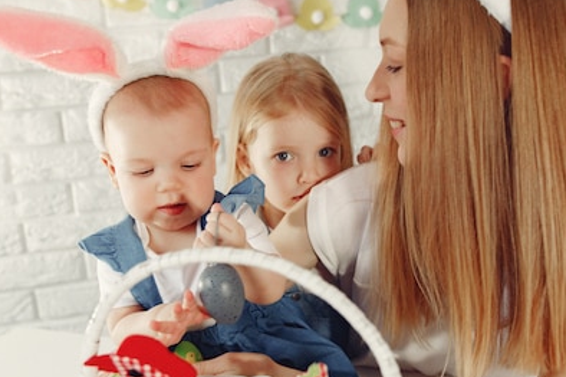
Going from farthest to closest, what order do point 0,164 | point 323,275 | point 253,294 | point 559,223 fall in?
1. point 0,164
2. point 323,275
3. point 253,294
4. point 559,223

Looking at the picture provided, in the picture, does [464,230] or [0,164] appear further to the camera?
[0,164]

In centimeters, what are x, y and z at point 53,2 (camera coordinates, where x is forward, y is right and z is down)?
(202, -61, -49)

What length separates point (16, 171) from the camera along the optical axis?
2081mm

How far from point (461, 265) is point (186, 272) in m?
0.48

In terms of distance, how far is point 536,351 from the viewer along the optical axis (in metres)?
0.95

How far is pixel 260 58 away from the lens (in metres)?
2.12

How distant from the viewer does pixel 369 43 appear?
2.20 m

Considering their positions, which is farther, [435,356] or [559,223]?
[435,356]

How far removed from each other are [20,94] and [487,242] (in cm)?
146

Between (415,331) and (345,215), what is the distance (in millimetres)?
248

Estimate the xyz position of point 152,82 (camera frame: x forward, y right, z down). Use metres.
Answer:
(1.23, -0.21, -0.17)

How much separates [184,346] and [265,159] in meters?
0.61

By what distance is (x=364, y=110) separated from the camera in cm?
223

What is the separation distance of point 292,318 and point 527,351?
0.41 metres

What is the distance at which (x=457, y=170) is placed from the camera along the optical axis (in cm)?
103

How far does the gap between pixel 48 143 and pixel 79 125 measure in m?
0.10

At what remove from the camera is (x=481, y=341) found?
1.00 meters

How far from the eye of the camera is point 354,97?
86.9 inches

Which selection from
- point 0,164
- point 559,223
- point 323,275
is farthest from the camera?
point 0,164

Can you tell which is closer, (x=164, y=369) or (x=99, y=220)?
(x=164, y=369)

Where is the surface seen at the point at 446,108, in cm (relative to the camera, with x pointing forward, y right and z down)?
(103, 22, -11)

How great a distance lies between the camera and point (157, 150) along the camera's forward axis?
1183 millimetres
